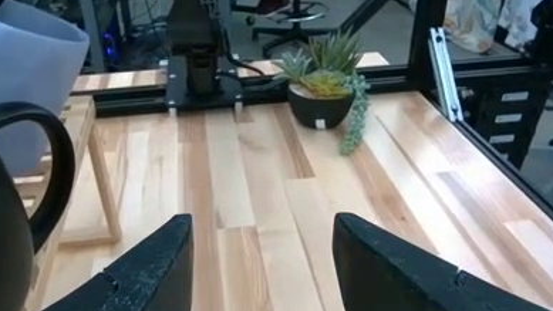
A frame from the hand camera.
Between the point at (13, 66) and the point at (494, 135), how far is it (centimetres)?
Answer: My estimate is 88.8 centimeters.
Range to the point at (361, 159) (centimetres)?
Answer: It's 65.3 centimeters away.
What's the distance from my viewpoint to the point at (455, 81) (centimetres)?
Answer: The depth is 85.8 centimeters.
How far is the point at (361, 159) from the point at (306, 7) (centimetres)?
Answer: I'd say 367.3 centimeters.
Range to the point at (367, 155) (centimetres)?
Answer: Somewhere near 66.5 centimeters.
